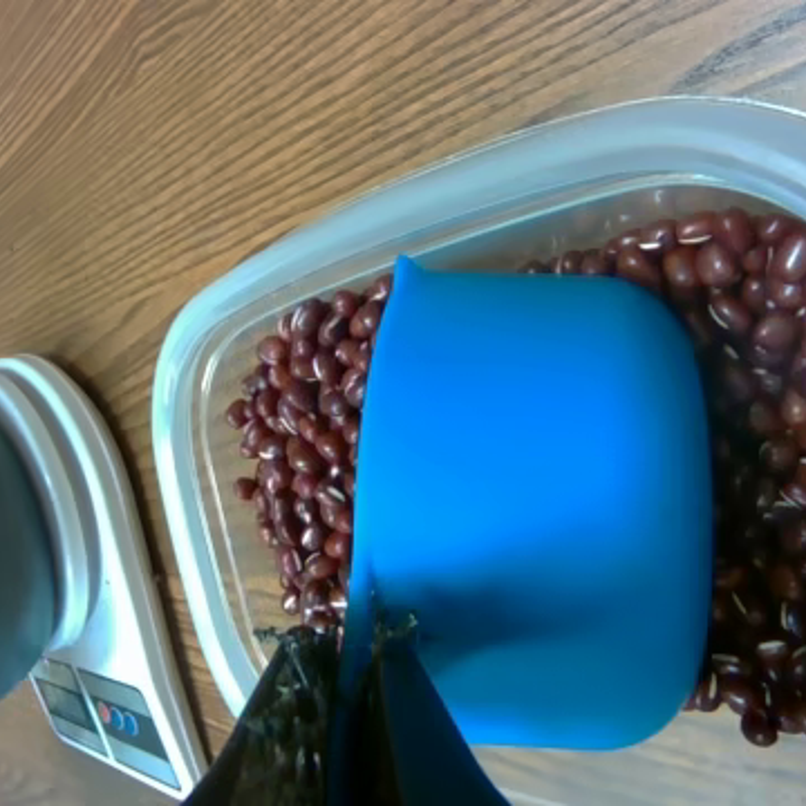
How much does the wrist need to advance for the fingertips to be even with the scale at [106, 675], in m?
0.189 metres

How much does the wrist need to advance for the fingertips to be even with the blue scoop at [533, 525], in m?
0.012 metres

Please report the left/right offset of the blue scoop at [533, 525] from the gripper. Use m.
Right 0.023 metres

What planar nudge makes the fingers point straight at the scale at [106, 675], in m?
Left 0.126 metres, down 0.194 metres

